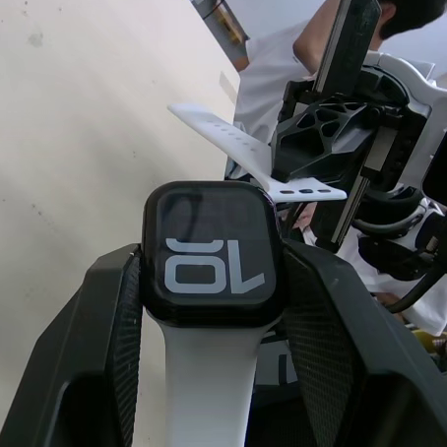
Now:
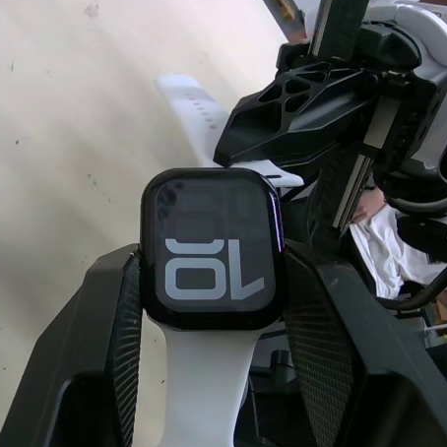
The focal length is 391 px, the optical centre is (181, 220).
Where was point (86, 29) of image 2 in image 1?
[30, 57]
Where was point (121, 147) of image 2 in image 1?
[67, 175]
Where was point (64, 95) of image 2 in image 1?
[7, 123]
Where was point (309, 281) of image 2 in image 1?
on the gripper
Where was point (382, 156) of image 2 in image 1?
moved
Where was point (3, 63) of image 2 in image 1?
out of view
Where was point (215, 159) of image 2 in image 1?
moved
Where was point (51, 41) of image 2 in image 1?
out of view
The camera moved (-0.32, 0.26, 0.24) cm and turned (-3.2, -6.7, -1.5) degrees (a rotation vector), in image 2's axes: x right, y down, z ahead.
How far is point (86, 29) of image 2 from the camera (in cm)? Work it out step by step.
Same point in image 1: (30, 57)
Lens distortion: small
Without the rotation = (30, 57) rotated by (3.2, 6.7, 1.5) degrees = (82, 34)
Disparity in y = 34 - 29 = 5 px, too small to triangulate
Depth by eye ~ 23.2 cm
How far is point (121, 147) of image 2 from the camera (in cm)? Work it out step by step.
Same point in image 1: (67, 175)
Lens distortion: small
Without the rotation = (67, 175) rotated by (3.2, 6.7, 1.5) degrees = (116, 152)
Disparity in x = 116 - 121 = -5 px, too small to triangulate
Depth by eye ~ 21.9 cm
